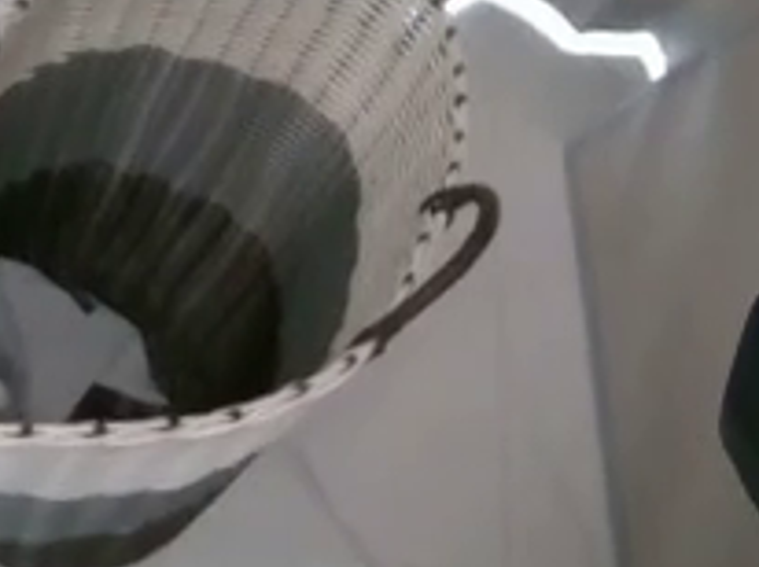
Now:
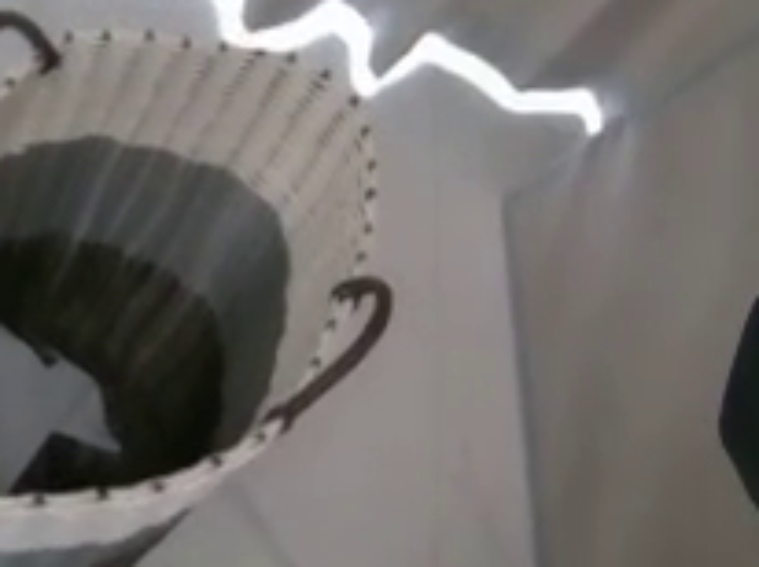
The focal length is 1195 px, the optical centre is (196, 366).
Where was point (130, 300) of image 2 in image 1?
[177, 239]
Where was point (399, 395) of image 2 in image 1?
[461, 352]
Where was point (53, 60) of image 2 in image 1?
out of view
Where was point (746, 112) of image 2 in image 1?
out of view
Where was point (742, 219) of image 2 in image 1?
out of view
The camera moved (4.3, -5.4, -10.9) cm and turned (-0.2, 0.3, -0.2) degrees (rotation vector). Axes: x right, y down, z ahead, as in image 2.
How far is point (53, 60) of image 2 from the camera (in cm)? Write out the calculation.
Same point in image 1: out of view, so can't triangulate
Estimated depth ~ 90.2 cm
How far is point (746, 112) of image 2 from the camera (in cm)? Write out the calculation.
Same point in image 1: out of view, so can't triangulate
Estimated depth ~ 133.3 cm
